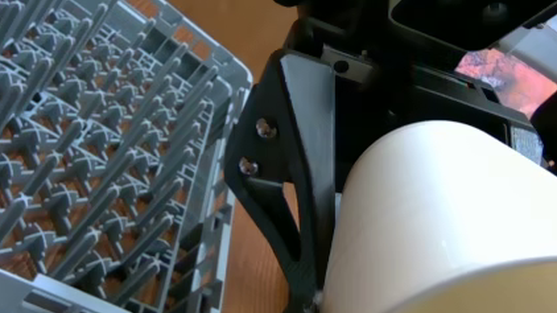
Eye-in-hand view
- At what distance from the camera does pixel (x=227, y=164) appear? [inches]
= 6.8
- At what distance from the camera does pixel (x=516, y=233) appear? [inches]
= 2.5
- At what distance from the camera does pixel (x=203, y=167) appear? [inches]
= 22.5
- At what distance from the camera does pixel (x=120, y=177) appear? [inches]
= 19.3
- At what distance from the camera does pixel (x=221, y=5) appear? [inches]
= 36.0
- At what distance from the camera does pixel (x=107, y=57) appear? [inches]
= 23.2
